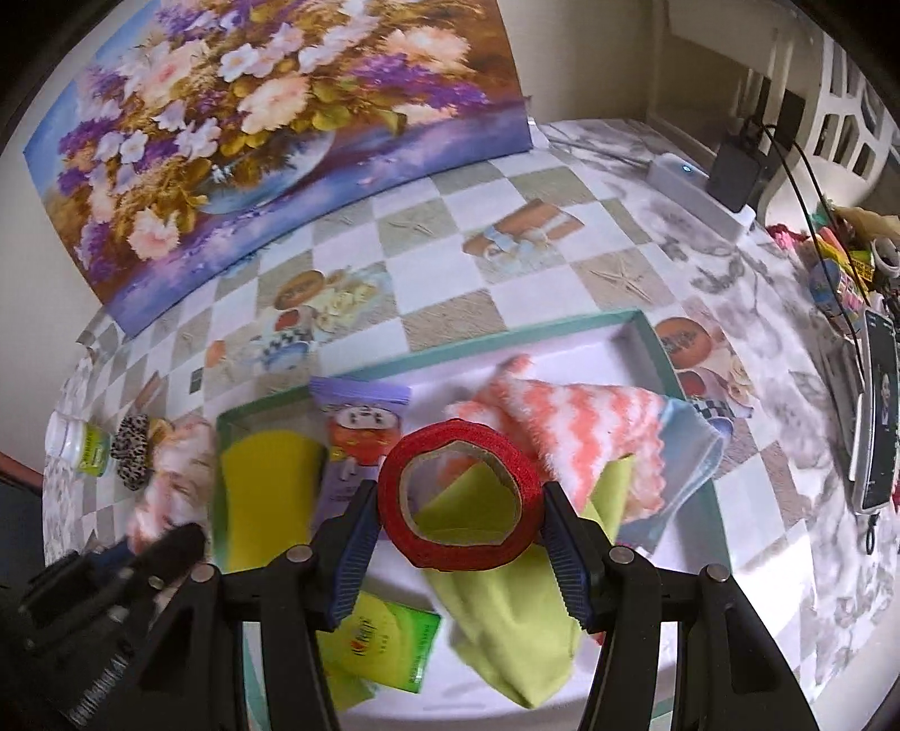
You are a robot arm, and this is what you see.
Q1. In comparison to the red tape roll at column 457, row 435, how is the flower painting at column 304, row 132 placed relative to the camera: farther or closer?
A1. farther

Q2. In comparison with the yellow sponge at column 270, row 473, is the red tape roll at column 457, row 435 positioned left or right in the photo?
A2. right

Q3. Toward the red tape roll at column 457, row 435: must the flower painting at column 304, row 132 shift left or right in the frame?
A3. right

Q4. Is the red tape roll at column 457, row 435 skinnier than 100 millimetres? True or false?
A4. True.

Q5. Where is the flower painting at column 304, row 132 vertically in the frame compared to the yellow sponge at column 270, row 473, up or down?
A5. up

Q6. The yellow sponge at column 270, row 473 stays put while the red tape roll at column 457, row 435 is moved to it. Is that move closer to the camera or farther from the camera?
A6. farther

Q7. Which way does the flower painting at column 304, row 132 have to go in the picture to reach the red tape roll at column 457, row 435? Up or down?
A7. down

